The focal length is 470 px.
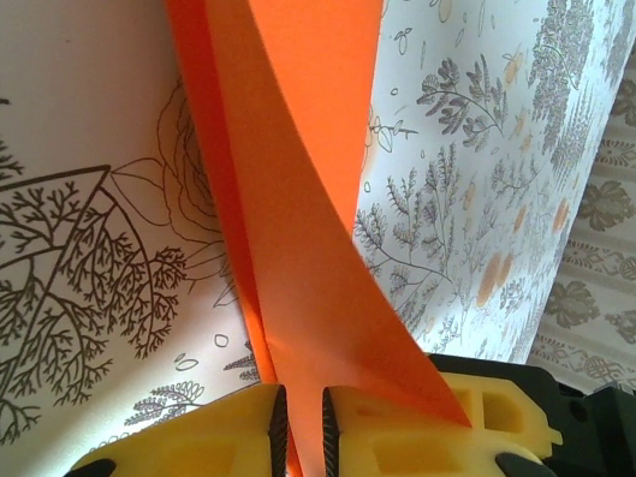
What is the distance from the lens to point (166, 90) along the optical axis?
8.0 centimetres

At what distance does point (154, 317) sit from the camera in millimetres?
92

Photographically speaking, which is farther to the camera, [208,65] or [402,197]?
[402,197]

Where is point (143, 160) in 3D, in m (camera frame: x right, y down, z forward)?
(-0.030, -0.014, 0.080)

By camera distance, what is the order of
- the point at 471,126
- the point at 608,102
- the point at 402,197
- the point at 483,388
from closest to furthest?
1. the point at 483,388
2. the point at 402,197
3. the point at 471,126
4. the point at 608,102

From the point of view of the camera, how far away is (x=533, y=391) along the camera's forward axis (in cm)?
13.5

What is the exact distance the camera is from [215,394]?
116 millimetres

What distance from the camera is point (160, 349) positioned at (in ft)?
0.315

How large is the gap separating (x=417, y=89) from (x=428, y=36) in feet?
0.054

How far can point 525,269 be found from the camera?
418 mm

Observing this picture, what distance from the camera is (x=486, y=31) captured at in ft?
0.616

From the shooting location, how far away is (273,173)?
0.258 feet

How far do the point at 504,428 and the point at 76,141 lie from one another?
12.6 cm

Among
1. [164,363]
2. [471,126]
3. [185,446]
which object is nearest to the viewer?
[185,446]

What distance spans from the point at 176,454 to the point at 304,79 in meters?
0.079

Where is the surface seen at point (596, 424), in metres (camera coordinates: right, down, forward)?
(0.079, 0.053, 0.136)

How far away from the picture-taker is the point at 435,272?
0.224 metres

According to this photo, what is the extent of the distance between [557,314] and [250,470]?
2.262 feet

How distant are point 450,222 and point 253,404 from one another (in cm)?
16.0

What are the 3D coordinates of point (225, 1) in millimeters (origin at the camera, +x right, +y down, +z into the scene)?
(-13, -34, 66)

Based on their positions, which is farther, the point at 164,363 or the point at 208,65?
the point at 164,363

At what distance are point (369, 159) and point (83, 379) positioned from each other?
0.319 ft

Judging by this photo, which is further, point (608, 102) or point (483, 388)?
point (608, 102)
